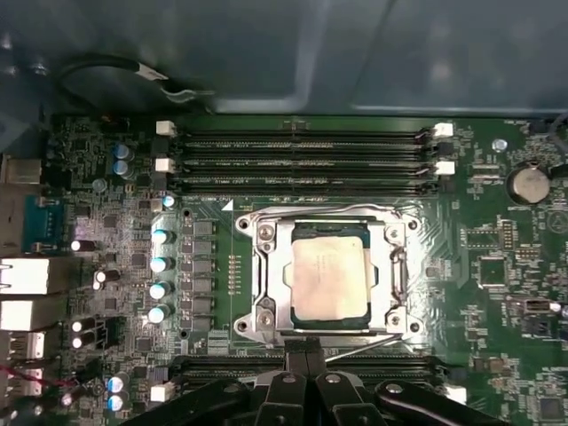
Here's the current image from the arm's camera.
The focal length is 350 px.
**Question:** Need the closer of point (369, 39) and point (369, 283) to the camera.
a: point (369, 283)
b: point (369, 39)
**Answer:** b

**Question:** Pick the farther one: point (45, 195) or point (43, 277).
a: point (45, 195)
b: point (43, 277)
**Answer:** a

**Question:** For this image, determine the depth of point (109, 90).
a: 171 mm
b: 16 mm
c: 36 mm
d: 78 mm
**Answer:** a

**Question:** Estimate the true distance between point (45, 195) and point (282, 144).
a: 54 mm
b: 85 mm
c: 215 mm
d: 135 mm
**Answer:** d

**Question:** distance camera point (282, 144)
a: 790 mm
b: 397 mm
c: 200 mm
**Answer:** c

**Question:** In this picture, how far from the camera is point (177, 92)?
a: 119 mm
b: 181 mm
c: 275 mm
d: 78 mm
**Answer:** b

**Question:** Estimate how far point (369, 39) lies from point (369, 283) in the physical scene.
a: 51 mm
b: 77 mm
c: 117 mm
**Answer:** c

